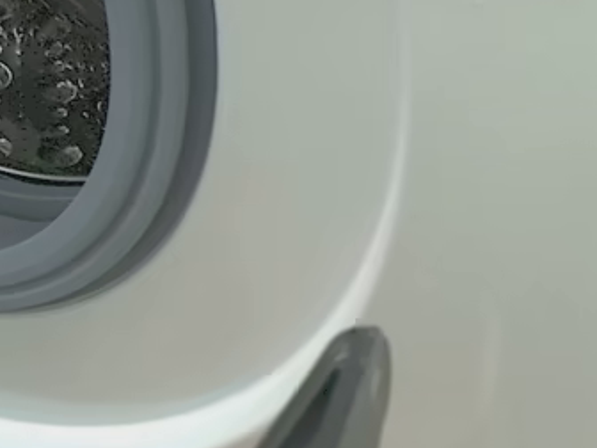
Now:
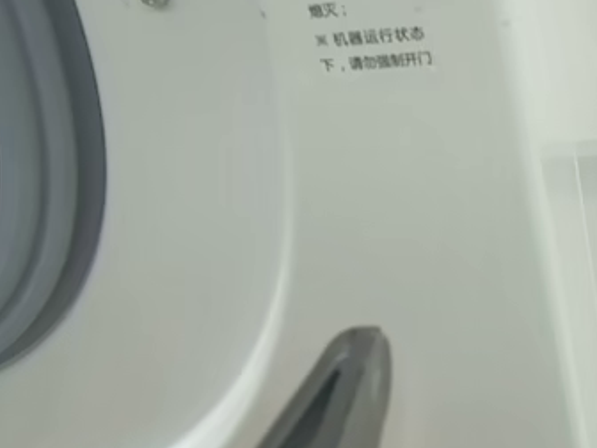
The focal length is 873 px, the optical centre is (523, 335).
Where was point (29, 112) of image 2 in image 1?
[145, 29]
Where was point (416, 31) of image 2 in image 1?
out of view
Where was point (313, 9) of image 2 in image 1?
out of view
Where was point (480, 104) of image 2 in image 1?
out of view
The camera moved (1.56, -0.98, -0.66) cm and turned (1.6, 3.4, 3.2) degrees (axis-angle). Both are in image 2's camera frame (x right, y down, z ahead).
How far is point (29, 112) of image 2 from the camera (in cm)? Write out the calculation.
Same point in image 1: (145, 29)
Lens distortion: small
Without the rotation = (145, 29) rotated by (-1.6, -3.4, -3.2) degrees = (69, 71)
Shift in y = 71 - 112 = -41 px
Pixels from centre = 71 - 335 = -264 px
Depth = (focal length · move down - pixels from centre · move ahead) / shift = (873 · (-0.98) - (-264) · (-0.66)) / (-41) = (-855.54 - 174.24) / (-41) = -1029.78 / (-41) = 25.1 cm
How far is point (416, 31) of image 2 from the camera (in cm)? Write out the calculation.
Same point in image 1: out of view, so can't triangulate
Depth ≈ 20.5 cm
